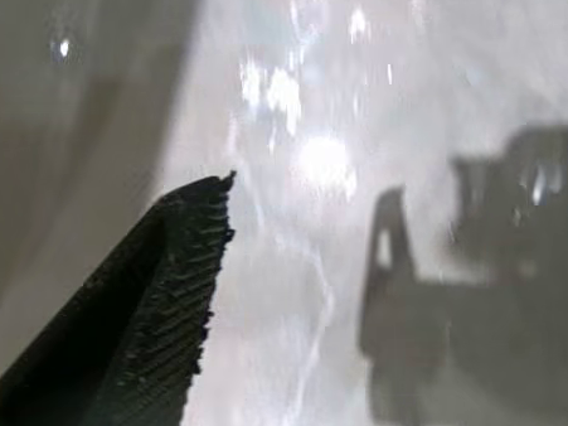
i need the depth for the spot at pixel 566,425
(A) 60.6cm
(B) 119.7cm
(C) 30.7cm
C

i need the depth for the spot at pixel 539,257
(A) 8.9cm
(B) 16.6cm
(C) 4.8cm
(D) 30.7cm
D

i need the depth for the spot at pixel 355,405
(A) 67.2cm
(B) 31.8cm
B

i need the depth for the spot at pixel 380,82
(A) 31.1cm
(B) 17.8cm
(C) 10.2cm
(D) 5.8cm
A

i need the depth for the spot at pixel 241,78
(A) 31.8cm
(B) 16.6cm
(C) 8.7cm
A

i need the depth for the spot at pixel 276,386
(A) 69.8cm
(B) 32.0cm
B

